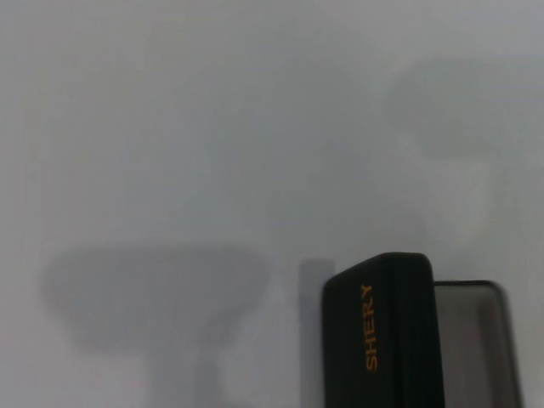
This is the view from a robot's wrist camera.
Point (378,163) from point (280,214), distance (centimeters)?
About 7.1cm.
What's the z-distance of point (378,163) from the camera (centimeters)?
It's about 32.8cm away.
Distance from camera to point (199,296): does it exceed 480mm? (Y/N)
N
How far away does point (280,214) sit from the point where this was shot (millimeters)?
It's about 316mm away.
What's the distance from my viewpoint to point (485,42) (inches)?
13.9in, roughly.
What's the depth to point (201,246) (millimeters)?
309mm.
